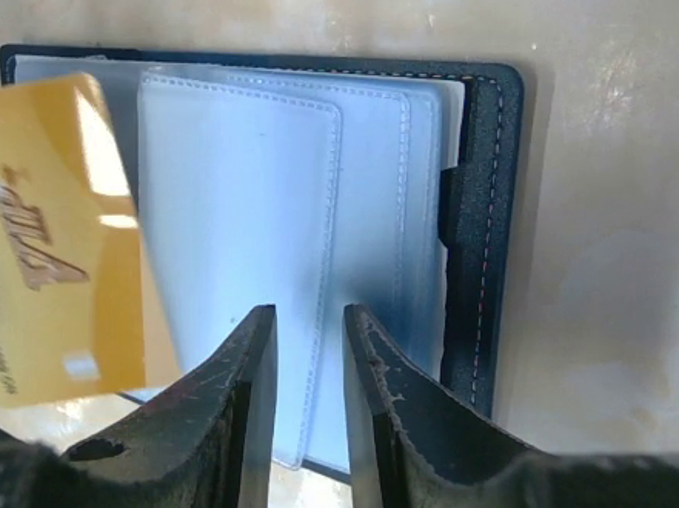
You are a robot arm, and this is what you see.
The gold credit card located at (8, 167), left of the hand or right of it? Left.
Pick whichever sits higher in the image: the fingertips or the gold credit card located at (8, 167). The gold credit card located at (8, 167).
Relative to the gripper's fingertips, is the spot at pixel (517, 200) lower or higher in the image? Higher.
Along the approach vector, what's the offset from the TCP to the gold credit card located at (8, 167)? 35 millimetres.
